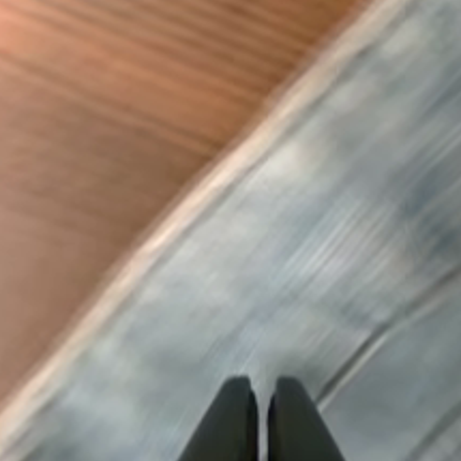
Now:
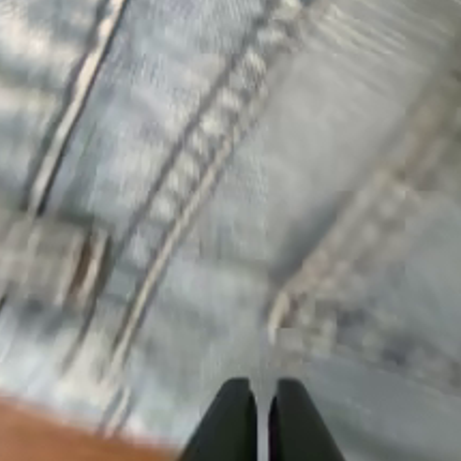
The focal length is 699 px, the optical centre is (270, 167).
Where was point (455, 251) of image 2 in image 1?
out of view
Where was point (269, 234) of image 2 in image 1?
out of view
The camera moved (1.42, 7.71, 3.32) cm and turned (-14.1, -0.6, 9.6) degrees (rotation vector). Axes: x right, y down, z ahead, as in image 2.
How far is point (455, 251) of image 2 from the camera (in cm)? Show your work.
Same point in image 1: out of view, so can't triangulate
Depth: about 13.7 cm
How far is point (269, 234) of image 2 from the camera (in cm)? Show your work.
Same point in image 1: out of view, so can't triangulate
Depth: about 13.4 cm
